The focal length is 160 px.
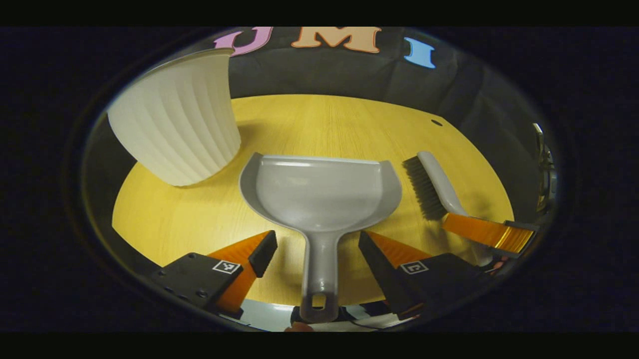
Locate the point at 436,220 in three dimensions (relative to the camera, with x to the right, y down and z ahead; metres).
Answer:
(0.169, 0.065, 0.176)

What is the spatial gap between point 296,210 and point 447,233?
8.61 inches

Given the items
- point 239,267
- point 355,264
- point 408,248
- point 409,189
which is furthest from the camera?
point 409,189

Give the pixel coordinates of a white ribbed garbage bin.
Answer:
[179,129]

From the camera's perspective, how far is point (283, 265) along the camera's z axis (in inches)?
5.59

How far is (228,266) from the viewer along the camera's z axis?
2.64 inches

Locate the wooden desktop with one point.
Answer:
(189, 224)

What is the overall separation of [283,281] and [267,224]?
0.077 meters

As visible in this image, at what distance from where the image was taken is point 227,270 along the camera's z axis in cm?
6.3

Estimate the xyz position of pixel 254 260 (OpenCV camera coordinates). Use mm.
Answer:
(-44, 61, 88)

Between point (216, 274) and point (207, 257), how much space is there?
23mm

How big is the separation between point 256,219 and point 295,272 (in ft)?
0.272

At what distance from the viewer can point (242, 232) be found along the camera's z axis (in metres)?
0.159

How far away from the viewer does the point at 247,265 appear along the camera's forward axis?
0.079 m

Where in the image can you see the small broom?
(433,183)

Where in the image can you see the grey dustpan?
(319, 192)

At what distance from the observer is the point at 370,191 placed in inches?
7.79

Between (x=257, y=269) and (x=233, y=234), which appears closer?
(x=257, y=269)

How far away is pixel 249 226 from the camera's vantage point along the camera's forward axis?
0.165 metres

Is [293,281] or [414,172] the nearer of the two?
[293,281]

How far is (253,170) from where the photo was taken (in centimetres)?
18.9
